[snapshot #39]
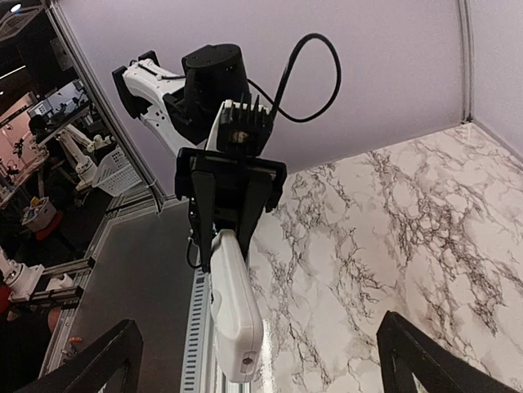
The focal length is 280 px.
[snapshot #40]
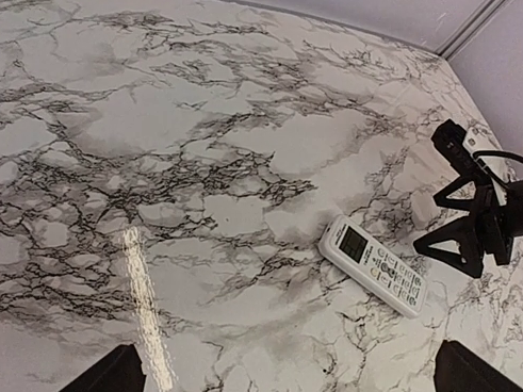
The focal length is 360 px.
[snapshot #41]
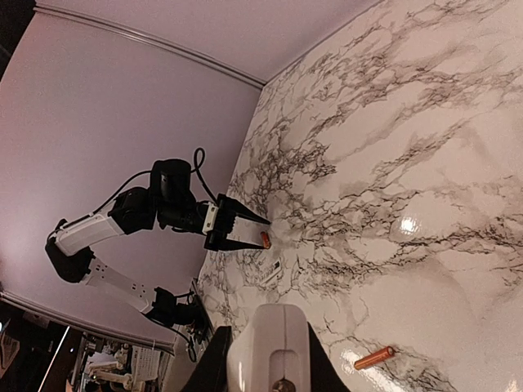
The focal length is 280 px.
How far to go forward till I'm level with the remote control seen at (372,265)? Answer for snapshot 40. I'd say 208 mm.
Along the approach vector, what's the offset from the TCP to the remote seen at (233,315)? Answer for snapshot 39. Roughly 31 mm ahead of the tips.
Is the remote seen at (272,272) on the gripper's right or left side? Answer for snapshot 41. I'd say right.
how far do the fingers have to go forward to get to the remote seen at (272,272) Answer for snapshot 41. Around 285 mm to go.
